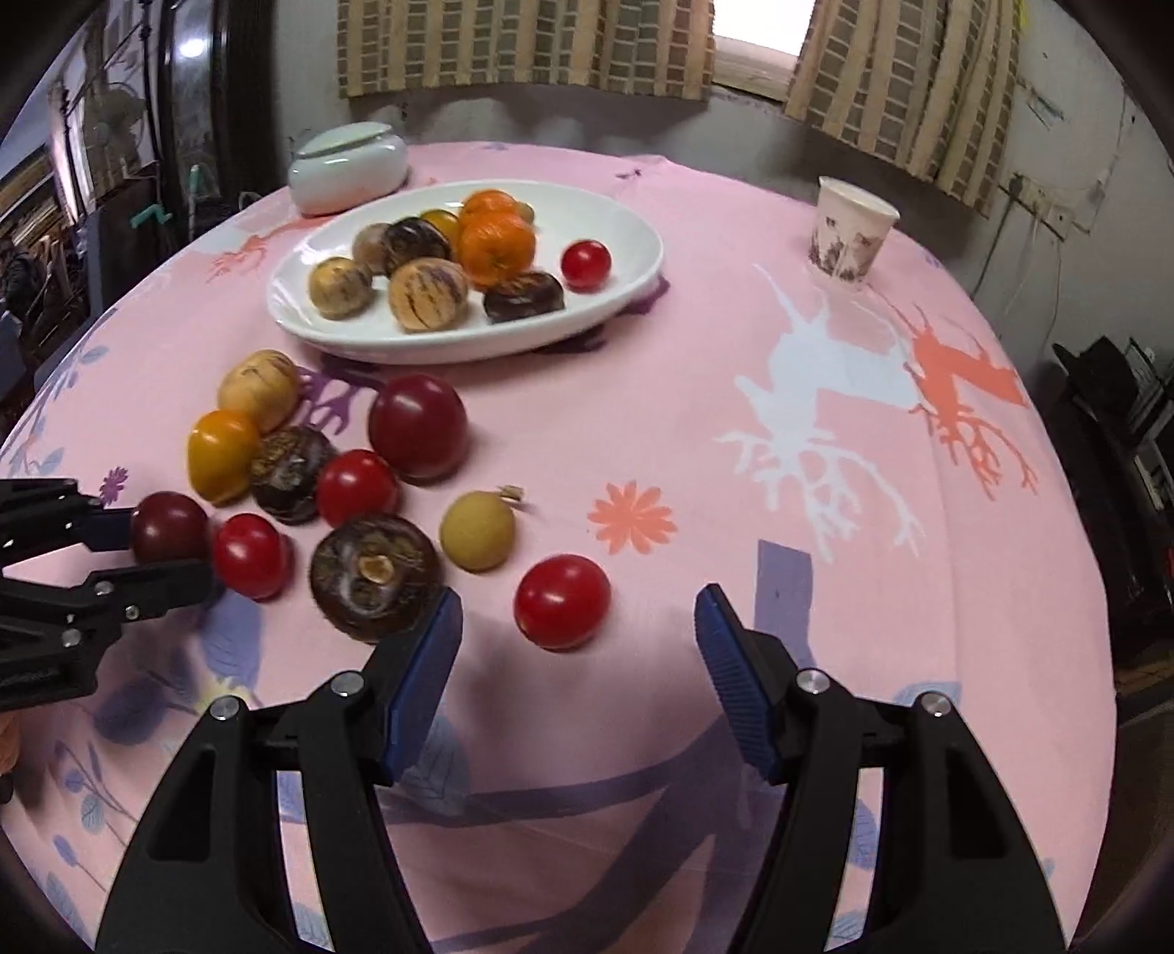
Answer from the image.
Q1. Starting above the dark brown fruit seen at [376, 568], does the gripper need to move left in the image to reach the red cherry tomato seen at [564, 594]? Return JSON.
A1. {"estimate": "no"}

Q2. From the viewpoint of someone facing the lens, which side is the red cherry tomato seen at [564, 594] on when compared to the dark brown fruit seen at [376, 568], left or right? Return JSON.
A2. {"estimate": "left"}

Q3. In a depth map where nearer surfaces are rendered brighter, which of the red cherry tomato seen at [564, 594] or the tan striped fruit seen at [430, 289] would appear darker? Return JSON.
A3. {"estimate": "the tan striped fruit"}

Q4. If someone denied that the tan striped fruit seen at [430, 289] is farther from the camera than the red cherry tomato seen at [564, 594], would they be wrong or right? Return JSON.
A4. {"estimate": "wrong"}

